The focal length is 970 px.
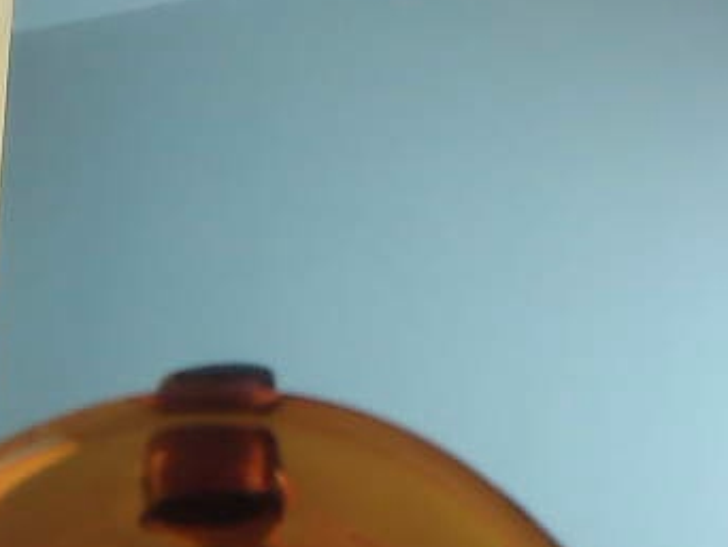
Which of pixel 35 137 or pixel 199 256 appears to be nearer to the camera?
pixel 199 256

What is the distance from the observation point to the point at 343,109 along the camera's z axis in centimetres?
206.9

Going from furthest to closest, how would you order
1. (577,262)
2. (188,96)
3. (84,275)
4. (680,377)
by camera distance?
(188,96) → (84,275) → (577,262) → (680,377)

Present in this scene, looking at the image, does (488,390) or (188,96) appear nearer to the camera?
(488,390)

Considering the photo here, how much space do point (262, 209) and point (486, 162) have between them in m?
0.46

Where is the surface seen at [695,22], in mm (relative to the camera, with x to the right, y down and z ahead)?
(676, -513, 2028)

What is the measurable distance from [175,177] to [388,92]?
19.19 inches

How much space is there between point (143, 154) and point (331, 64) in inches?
17.86

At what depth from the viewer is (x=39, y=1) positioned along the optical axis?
227.8cm

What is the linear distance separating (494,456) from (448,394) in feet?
0.46

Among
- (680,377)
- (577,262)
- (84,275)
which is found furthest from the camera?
(84,275)

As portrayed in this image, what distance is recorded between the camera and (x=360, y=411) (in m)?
1.73

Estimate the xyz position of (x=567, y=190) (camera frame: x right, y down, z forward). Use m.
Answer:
(0.391, -0.159, 1.882)

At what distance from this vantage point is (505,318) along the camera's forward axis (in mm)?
1773

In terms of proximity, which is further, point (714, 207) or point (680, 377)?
point (714, 207)

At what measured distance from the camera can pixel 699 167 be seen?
6.106ft

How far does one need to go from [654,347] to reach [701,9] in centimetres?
77.8

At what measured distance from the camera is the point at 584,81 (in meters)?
2.00

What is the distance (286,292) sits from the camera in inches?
73.53

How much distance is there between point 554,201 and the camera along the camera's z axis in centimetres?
187.5

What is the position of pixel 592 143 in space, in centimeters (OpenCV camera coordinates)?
(44.8, -25.4, 192.6)

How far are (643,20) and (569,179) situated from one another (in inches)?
16.57

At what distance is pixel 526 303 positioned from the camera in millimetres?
1780
